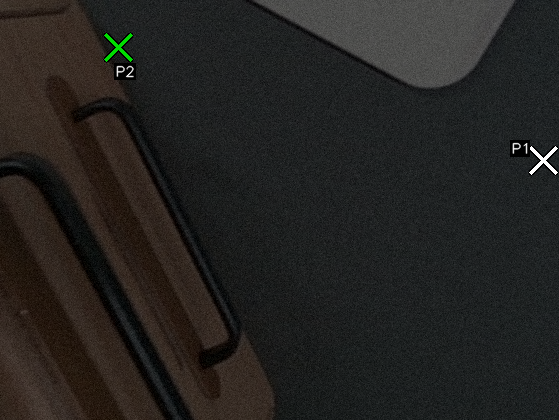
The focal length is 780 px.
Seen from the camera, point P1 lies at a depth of 54.1 cm.
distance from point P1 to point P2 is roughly 30.4 cm
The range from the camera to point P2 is 53.9 cm.
